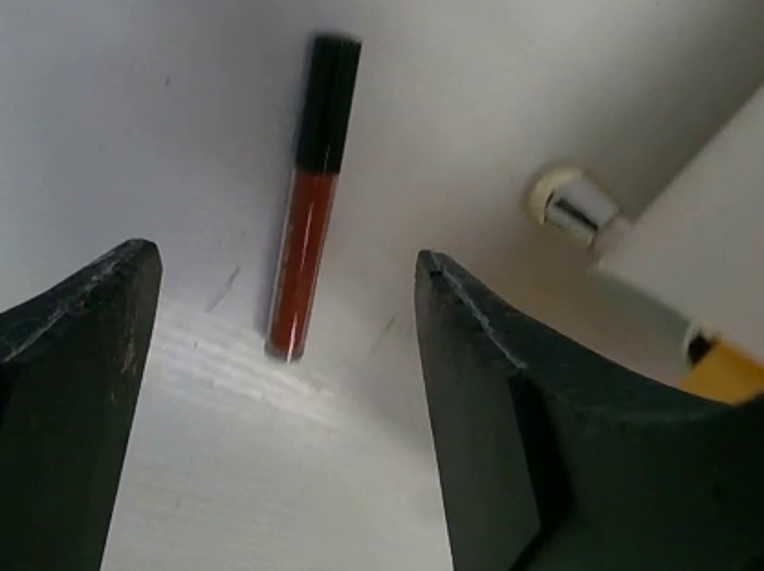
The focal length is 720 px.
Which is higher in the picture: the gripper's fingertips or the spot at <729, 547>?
the gripper's fingertips
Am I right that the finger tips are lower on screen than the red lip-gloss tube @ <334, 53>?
yes
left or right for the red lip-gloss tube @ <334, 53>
right
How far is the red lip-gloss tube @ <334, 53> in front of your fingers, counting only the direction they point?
2.7 inches
